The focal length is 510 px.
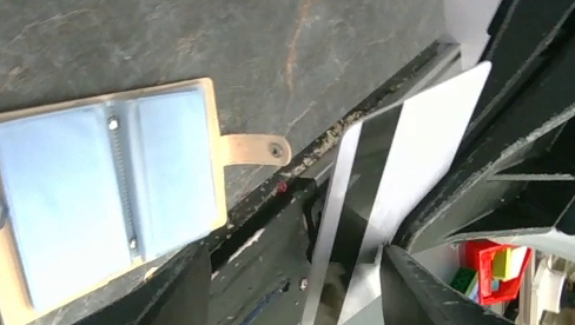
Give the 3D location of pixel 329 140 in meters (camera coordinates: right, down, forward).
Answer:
(0.039, -0.019, 0.471)

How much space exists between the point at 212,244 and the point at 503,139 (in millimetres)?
261

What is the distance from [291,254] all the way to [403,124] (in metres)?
0.340

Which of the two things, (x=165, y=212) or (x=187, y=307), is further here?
(x=165, y=212)

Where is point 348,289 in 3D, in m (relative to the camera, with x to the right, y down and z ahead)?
(0.017, 0.036, 0.144)

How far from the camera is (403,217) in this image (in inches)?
5.67

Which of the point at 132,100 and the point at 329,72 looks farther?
the point at 329,72

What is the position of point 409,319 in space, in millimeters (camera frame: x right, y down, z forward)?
(26, 34, 107)

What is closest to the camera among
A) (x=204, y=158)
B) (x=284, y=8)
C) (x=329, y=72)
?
(x=204, y=158)

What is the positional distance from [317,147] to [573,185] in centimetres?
29.0

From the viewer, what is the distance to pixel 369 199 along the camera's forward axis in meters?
0.123

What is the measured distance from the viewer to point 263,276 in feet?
1.352

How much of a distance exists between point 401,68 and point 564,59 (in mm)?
434

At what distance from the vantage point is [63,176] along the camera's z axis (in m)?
0.261

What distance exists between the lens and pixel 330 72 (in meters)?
0.460

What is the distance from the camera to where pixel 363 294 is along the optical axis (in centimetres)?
15.2

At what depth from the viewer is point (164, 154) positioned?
0.311 metres

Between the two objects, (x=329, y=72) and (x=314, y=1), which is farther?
(x=329, y=72)

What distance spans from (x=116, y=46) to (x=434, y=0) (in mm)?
456

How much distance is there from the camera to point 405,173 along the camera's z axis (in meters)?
0.128

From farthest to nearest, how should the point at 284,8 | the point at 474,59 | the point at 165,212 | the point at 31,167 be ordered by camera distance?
the point at 474,59, the point at 284,8, the point at 165,212, the point at 31,167

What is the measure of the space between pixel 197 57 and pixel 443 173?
0.224 metres

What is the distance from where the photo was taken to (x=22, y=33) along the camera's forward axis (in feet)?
0.804
